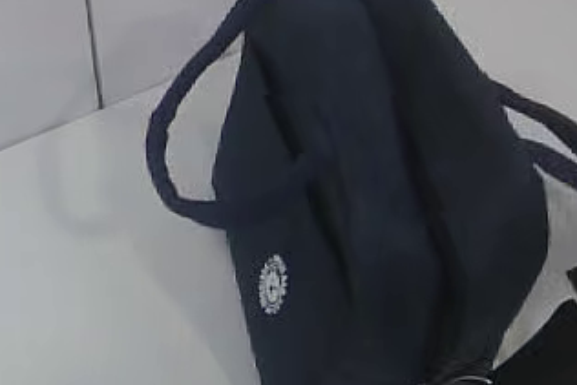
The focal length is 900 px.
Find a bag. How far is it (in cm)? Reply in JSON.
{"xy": [380, 212], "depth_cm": 39.3}
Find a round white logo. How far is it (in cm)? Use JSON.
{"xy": [274, 276], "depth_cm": 47.3}
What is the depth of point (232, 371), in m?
0.544
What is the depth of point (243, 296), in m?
0.539
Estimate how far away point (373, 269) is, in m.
0.397
